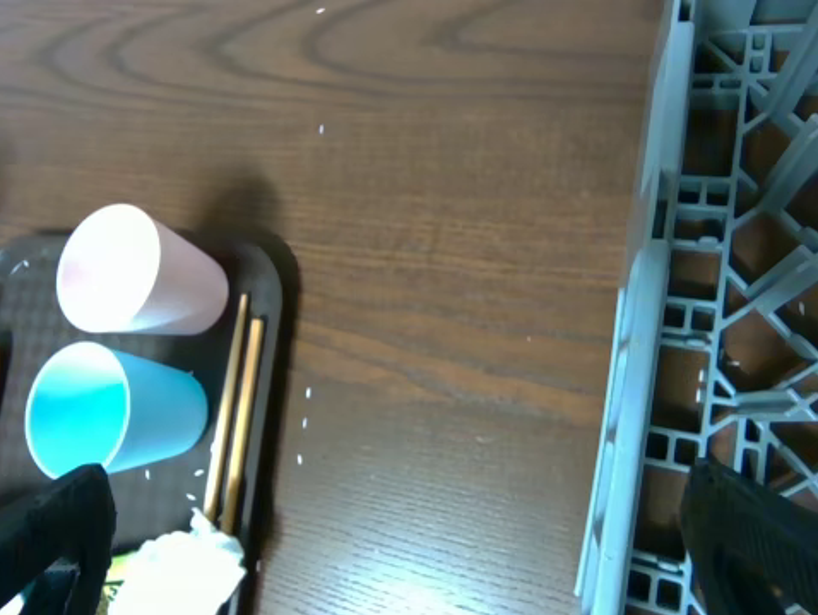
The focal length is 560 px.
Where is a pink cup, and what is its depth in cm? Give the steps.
Pixel: (142, 283)
Edges: (141, 331), (144, 213)
Apparent size = √((144 - 141)² + (331 - 213)²) = 118 px
True size ≈ 6.9 cm
Distance = focal length · true size / apparent size = 560 · 6.9 / 118 = 32.7 cm
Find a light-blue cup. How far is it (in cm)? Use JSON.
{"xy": [89, 394], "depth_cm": 34.5}
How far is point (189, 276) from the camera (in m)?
0.344
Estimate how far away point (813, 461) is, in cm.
25.5
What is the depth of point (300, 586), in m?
0.338
